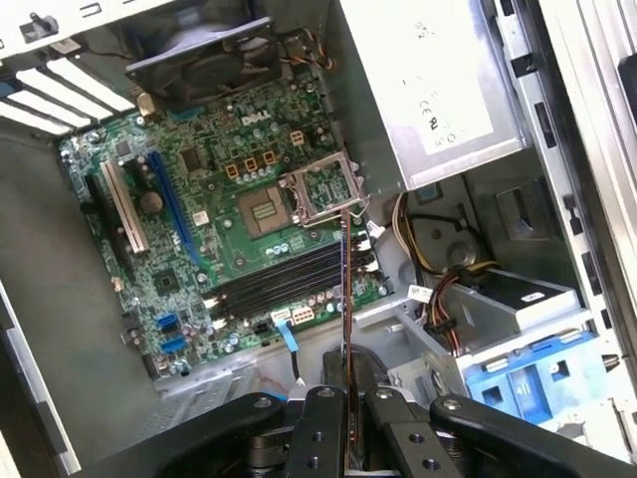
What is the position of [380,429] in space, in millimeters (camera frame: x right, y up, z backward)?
(15, -46, -96)

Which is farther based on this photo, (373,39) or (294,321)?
(294,321)

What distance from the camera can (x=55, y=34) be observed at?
0.678ft

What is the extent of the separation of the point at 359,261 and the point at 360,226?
3.4cm

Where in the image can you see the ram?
(345, 300)

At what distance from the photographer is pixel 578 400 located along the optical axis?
234 millimetres

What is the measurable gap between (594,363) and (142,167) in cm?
37.5

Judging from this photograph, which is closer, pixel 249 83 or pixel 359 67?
pixel 359 67

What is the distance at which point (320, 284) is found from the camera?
1.221 feet

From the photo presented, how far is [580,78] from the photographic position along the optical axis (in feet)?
0.717

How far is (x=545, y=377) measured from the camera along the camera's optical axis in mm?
231

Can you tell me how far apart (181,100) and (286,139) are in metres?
0.105

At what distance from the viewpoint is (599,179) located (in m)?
0.222

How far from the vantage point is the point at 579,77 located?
0.218 meters

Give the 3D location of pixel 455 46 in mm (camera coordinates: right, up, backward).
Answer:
(80, 116, -229)

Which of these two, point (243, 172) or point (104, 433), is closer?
point (104, 433)

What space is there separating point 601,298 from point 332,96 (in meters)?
0.264

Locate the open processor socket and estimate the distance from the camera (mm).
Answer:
(316,192), 373 mm

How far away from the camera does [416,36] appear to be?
228 millimetres
